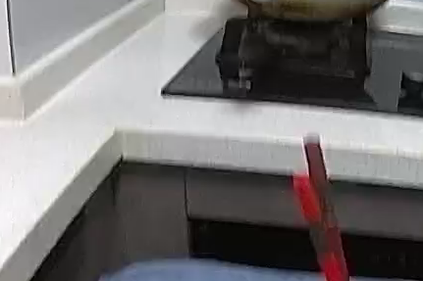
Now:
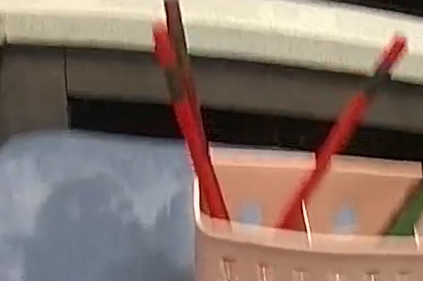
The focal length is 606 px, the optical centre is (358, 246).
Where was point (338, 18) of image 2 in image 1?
out of view
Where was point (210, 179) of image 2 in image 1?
out of view
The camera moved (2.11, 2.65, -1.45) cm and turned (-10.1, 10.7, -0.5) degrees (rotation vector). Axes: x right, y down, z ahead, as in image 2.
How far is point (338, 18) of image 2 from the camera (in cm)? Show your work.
In image 1: out of view, so can't triangulate
Depth: about 71.5 cm
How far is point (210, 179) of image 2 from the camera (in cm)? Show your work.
In image 1: out of view, so can't triangulate
Depth: about 30.4 cm
